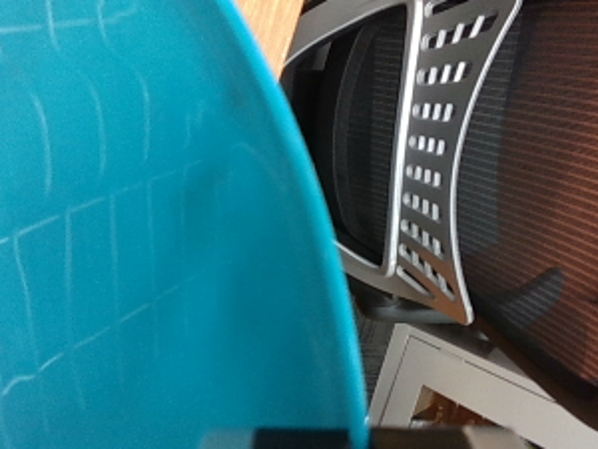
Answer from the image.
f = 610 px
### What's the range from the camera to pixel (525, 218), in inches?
Looks like 25.5 in.

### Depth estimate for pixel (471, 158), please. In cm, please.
The camera is 68.7 cm from pixel (471, 158).

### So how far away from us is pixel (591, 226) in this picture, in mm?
The camera is 576 mm from pixel (591, 226).

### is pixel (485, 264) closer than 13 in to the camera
Nope

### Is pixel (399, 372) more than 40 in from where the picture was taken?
Yep

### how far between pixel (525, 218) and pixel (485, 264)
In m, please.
Somewhere around 0.087 m.

